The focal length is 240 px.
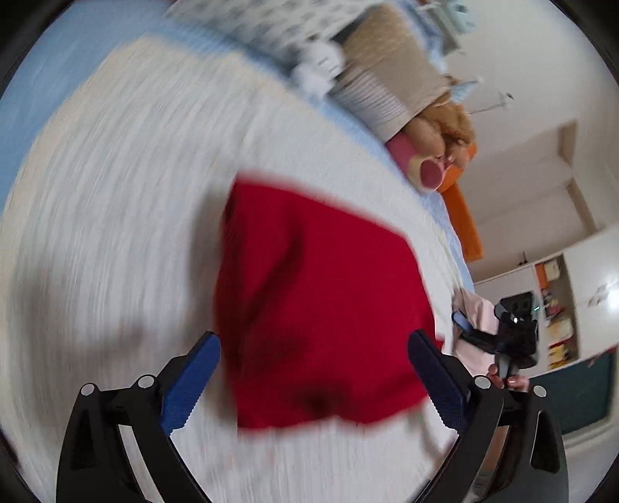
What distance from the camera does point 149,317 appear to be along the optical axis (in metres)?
0.159

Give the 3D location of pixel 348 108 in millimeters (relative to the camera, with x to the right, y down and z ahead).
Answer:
(112, -470, 583)

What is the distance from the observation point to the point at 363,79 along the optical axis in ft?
1.592

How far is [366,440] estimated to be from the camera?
262mm

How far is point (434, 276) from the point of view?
57.3cm

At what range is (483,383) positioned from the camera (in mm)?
61

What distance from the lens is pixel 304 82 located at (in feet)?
1.414

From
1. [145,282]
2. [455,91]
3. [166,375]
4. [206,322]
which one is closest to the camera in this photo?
[166,375]

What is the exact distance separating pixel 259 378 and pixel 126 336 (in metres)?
0.113

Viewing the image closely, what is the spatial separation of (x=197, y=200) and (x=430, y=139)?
2.570 feet

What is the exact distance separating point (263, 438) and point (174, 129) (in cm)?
34.6

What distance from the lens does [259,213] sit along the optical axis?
0.659ft

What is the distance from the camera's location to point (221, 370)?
0.185m

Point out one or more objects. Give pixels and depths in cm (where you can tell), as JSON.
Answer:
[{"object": "white bedspread", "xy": [115, 201], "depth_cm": 15.5}, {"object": "red garment", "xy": [317, 305]}]

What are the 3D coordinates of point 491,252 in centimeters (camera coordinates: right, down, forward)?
(191.2, -14.6, 197.8)

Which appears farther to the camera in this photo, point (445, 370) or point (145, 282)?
point (145, 282)

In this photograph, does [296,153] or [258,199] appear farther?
[296,153]

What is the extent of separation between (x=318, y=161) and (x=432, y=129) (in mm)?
568
